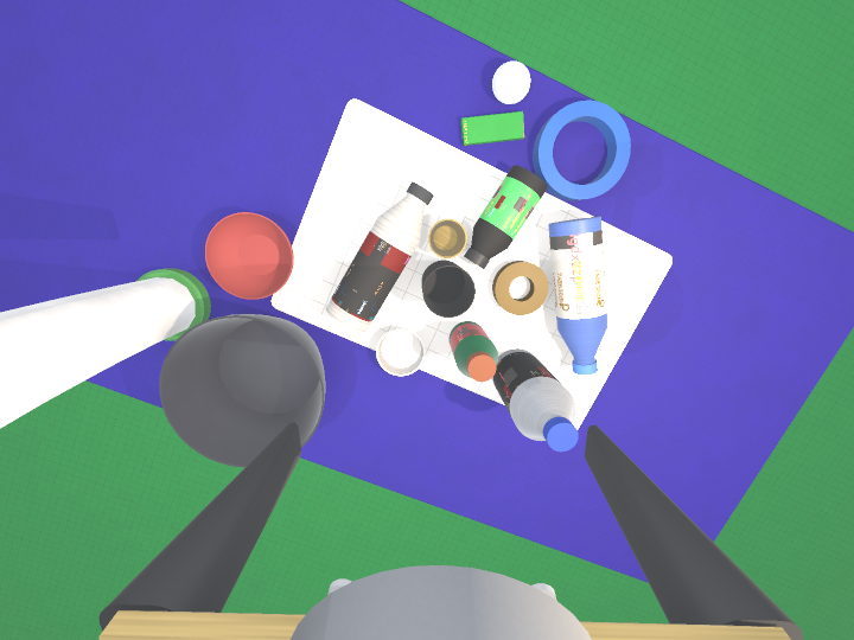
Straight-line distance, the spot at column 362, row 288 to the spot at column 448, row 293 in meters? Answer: About 0.12 m
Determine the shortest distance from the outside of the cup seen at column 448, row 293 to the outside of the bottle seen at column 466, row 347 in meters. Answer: About 0.03 m
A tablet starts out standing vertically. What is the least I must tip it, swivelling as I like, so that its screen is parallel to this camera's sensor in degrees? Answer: About 77 deg
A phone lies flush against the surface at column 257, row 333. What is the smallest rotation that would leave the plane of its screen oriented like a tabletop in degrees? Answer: About 0 deg
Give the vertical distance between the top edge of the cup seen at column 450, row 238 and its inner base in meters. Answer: About 0.03 m
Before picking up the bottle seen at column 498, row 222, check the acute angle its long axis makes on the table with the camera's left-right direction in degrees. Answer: About 57 deg
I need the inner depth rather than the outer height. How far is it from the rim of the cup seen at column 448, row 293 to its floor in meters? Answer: About 0.08 m
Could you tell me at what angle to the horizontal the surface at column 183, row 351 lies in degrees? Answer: About 80 deg
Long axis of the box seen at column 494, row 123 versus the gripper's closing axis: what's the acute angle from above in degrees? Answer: About 6 deg
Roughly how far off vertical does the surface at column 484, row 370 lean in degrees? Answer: About 90 deg
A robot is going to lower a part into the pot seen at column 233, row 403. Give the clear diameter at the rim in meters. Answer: About 0.17 m
